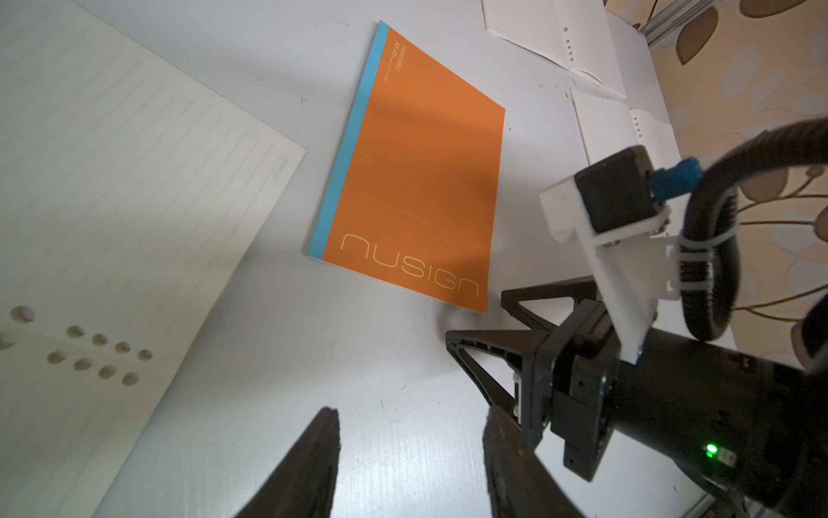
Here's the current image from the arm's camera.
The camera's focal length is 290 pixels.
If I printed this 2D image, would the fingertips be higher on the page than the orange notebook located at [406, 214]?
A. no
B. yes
A.
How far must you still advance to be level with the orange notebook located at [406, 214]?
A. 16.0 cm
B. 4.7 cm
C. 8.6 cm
A.
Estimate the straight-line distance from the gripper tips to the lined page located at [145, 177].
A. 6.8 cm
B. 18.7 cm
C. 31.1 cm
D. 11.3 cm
B.
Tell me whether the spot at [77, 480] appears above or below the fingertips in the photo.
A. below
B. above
A.
